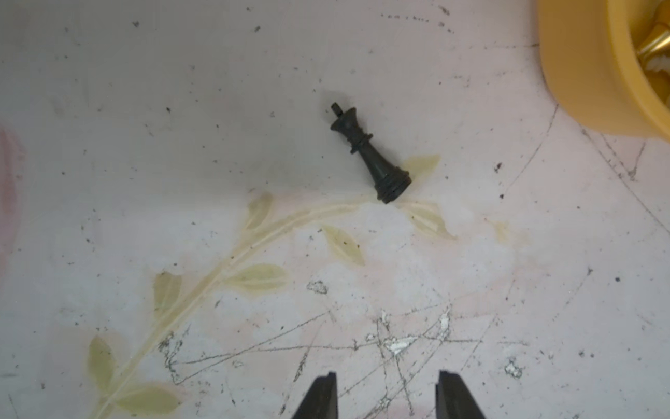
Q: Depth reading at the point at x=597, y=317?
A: 6.6 in.
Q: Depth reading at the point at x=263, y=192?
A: 6.7 in.
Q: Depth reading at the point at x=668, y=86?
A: 5.8 in.
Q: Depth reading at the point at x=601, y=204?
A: 6.3 in.
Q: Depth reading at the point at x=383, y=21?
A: 6.1 in.
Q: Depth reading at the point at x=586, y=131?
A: 6.1 in.
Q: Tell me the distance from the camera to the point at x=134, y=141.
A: 6.7 in.
